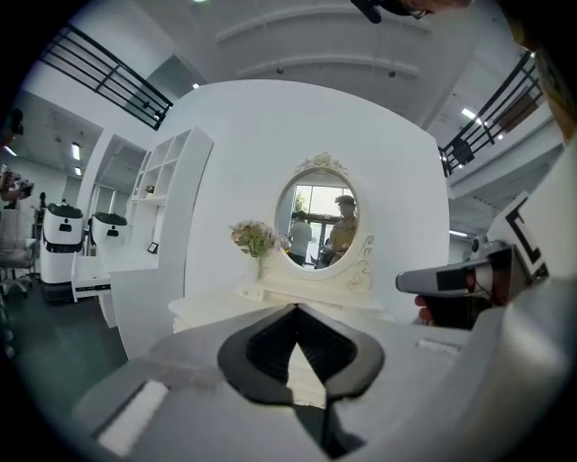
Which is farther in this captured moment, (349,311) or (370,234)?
(370,234)

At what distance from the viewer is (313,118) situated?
78.4 centimetres

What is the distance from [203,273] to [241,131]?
1182 millimetres

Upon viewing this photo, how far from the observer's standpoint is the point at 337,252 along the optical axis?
68.9 centimetres

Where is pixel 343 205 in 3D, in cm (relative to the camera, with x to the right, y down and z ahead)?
(28.3, -15.0, 70.2)

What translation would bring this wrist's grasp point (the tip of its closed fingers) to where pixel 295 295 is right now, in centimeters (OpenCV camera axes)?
(1.2, 22.6, 46.4)

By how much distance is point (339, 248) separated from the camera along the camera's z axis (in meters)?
0.688

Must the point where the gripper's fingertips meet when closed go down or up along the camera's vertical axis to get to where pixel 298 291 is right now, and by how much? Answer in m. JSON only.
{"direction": "down", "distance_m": 0.226}

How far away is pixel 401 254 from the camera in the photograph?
0.593 metres

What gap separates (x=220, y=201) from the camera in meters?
0.906

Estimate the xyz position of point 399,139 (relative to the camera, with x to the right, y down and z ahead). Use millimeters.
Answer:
(713, -613, 642)

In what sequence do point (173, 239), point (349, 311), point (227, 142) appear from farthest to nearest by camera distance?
1. point (227, 142)
2. point (173, 239)
3. point (349, 311)

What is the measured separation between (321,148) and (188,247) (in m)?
1.225

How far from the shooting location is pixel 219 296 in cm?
59.1

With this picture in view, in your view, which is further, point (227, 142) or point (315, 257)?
point (227, 142)

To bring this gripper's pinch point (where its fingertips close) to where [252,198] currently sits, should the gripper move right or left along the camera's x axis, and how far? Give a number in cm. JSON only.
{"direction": "left", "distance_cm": 24.8}

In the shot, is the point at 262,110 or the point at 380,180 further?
the point at 262,110

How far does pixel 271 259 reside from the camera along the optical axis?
743mm

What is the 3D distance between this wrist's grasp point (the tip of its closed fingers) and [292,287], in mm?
598

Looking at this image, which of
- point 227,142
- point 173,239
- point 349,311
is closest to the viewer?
point 349,311

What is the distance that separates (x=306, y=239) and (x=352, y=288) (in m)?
0.352

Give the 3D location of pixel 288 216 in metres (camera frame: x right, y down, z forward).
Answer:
(-0.011, -0.097, 0.775)

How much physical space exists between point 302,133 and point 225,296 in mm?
1081

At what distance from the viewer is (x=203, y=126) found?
44.24 inches

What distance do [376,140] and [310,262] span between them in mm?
855

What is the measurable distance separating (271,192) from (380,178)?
63.8 cm

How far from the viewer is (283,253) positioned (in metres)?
0.735
